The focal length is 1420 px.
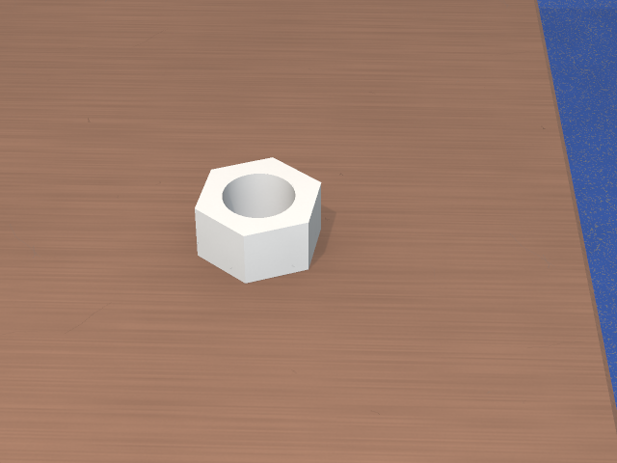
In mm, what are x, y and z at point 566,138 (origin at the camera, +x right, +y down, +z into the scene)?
(349, -126, 1918)

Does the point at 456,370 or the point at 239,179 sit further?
the point at 239,179

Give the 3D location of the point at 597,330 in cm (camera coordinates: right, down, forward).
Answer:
(9.2, 3.2, 45.3)

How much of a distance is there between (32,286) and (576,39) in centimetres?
174.9

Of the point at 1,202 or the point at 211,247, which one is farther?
the point at 1,202

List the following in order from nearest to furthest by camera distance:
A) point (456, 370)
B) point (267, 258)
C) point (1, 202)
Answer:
point (456, 370) < point (267, 258) < point (1, 202)

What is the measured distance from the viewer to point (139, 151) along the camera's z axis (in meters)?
0.529

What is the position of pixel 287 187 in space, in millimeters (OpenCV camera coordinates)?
(-7, -15, 482)

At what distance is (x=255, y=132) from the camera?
539mm

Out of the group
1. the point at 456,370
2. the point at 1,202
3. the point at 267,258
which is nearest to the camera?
the point at 456,370

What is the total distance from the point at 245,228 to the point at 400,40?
0.536 feet

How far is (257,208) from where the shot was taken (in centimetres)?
49.4

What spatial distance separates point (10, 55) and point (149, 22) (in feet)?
0.201

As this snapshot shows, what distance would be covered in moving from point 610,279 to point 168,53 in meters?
1.189

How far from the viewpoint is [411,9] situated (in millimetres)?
612

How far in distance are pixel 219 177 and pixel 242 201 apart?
0.013 metres

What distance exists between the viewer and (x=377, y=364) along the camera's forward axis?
0.441 meters

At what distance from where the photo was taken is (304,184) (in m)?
0.479

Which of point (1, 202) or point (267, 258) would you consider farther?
point (1, 202)

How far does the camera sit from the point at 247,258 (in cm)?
46.4

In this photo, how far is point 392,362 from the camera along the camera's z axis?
1.449ft

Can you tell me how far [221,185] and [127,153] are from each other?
64 millimetres

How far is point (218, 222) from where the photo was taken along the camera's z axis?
1.521ft
